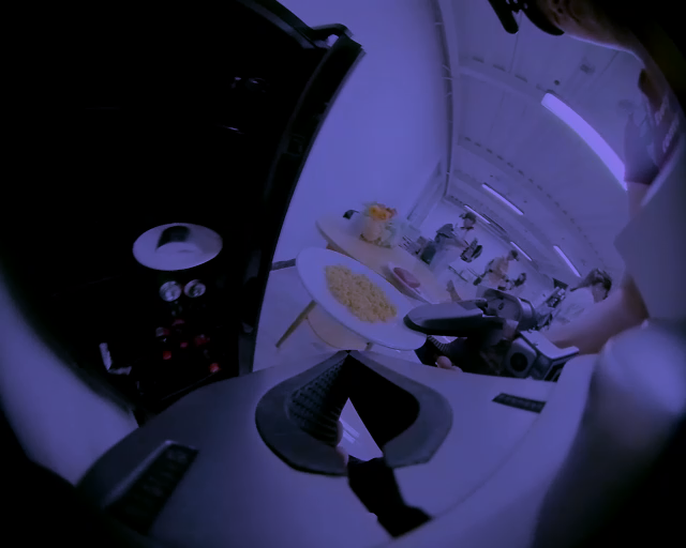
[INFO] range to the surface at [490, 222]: 3.66 metres.
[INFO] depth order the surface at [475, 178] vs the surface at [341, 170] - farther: The surface at [475, 178].
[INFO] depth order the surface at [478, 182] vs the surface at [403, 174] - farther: The surface at [478, 182].
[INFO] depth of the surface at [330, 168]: 1.04 metres.
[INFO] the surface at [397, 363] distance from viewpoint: 0.08 metres.
